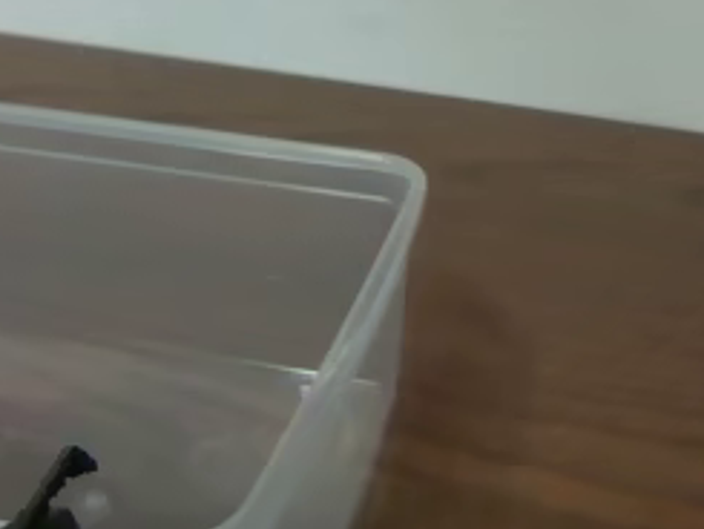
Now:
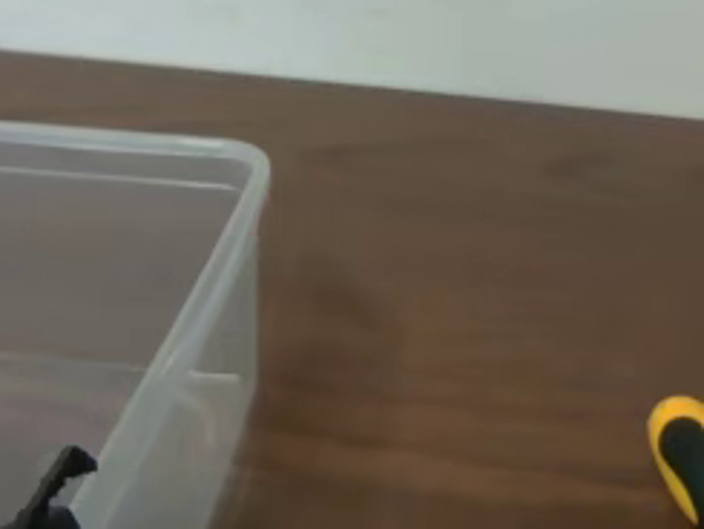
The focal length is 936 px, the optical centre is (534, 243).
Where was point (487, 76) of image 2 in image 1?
[622, 100]
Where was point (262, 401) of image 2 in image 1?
[400, 408]
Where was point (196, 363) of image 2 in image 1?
[357, 370]
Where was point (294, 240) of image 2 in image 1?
[432, 252]
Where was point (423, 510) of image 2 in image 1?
out of view
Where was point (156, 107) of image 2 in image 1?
[303, 117]
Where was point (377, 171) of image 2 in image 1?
[513, 189]
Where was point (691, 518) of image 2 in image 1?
out of view
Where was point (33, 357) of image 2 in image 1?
[189, 351]
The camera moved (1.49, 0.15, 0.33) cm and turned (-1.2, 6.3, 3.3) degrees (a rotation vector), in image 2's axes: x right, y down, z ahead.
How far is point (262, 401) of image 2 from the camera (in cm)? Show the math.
In image 1: (400, 408)
Lens distortion: small
Without the rotation = (400, 408) rotated by (1.2, -6.3, -3.3) degrees = (303, 402)
Shift in x = 303 - 262 = 41 px
Pixels from centre = 303 - 534 = -231 px
Depth = (focal length * move right - pixels from centre * move ahead) / shift = (936 * 1.49 - (-231) * 0.33) / 41 = (1394.64 - (-76.23)) / 41 = 1470.87 / 41 = 35.9 cm
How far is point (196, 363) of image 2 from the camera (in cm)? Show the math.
In image 1: (357, 370)
Lens distortion: small
Without the rotation = (357, 370) rotated by (1.2, -6.3, -3.3) degrees = (256, 366)
Shift in x = 256 - 196 = 60 px
Pixels from centre = 256 - 534 = -278 px
Depth = (focal length * move right - pixels from centre * move ahead) / shift = (936 * 1.49 - (-278) * 0.33) / 60 = (1394.64 - (-91.74)) / 60 = 1486.38 / 60 = 24.8 cm
